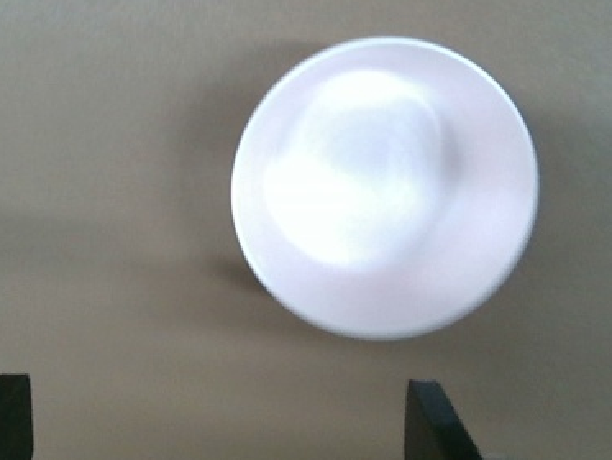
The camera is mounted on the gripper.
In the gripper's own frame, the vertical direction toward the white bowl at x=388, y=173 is up.
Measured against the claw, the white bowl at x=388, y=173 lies right.
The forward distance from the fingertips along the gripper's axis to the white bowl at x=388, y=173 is 0.133 m.
